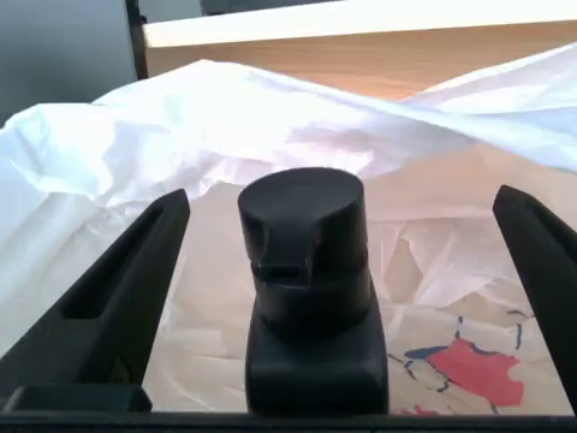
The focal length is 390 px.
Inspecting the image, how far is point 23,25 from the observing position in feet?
1.358

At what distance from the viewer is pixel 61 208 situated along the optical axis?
161 mm

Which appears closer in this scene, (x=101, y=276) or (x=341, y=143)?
(x=101, y=276)

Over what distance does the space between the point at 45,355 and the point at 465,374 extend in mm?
210

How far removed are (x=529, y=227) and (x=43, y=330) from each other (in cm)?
11.3

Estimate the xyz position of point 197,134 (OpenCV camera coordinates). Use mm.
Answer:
(-40, -36, 179)

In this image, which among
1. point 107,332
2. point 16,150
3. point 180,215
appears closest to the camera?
point 107,332

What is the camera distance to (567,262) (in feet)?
0.281

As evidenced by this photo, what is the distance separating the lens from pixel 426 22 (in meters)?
0.254

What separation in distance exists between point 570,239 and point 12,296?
0.593ft

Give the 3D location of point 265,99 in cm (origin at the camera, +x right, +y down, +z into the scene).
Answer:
(-1.0, -5.1, 17.3)

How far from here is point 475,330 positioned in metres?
0.236

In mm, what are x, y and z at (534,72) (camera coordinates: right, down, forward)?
(99, -58, 152)

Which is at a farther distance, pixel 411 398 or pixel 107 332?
pixel 411 398

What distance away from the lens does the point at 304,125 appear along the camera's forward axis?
16.8cm

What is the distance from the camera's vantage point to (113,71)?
383mm

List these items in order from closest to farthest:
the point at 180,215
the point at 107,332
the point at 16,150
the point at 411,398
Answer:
1. the point at 107,332
2. the point at 180,215
3. the point at 16,150
4. the point at 411,398

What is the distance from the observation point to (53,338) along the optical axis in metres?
0.075

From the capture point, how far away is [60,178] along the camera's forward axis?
0.160m

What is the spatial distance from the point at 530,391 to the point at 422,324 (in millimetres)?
68

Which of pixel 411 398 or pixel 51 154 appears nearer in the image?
pixel 51 154

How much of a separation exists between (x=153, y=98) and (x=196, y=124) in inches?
0.83

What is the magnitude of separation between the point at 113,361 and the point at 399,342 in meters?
0.198
